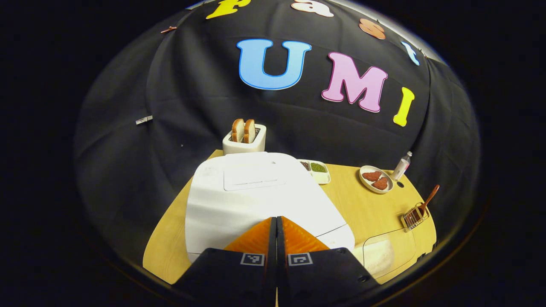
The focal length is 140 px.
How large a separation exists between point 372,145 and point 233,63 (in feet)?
2.81

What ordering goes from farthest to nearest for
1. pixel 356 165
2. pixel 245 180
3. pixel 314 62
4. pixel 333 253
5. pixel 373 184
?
pixel 356 165 > pixel 373 184 > pixel 314 62 > pixel 245 180 > pixel 333 253

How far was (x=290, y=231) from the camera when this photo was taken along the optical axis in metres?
0.11

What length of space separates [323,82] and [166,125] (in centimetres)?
82.7

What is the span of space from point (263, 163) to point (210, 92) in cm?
50.2

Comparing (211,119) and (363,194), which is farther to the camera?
(211,119)

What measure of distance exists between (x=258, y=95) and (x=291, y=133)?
0.25 meters

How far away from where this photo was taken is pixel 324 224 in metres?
0.16

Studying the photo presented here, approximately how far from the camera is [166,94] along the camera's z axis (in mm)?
468

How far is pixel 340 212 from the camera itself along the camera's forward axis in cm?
39.0

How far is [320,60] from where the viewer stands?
425 millimetres

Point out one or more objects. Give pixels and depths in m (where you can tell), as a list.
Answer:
- toaster (244,138): 0.494 m
- small bottle (402,164)
- holder (413,215)
- small divided dish (316,168): 0.594 m
- white rice cooker (251,192): 0.216 m

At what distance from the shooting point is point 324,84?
0.50 m

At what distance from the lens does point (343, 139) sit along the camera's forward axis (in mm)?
639

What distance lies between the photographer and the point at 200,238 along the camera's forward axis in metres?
0.13

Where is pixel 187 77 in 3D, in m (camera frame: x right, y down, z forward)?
(-0.413, -0.435, 0.446)

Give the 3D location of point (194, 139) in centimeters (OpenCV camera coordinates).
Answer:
(-43.3, -11.3, 65.5)

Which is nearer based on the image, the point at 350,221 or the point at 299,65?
the point at 350,221
